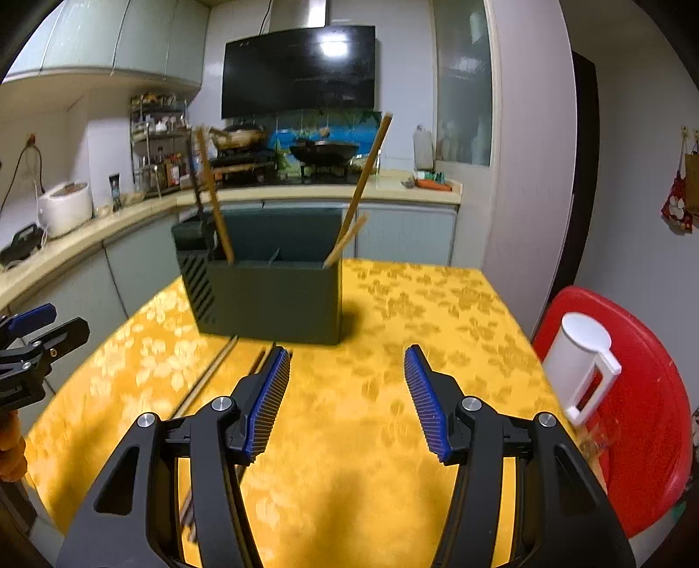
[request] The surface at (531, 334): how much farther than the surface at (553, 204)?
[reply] 22 centimeters
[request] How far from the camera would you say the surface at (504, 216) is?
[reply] 67 centimeters
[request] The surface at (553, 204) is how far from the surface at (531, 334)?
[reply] 50 centimeters
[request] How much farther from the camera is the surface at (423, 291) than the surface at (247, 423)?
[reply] 40 centimeters
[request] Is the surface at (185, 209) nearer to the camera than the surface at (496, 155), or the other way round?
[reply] the surface at (496, 155)
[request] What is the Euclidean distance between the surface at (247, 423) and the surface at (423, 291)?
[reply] 44 centimeters
